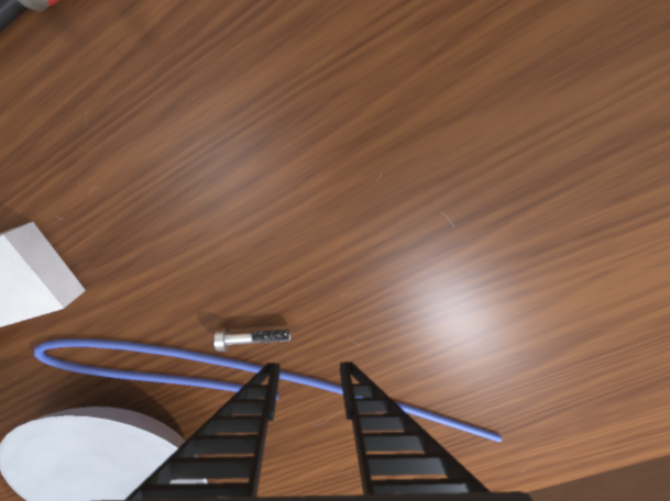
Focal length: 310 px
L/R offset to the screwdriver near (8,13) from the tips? left 14.7 centimeters
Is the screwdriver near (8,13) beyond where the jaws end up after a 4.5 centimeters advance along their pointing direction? yes
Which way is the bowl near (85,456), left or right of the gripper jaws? left
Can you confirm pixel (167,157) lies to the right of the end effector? no
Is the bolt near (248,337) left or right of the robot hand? left
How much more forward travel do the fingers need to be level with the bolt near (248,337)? 10.7 centimeters
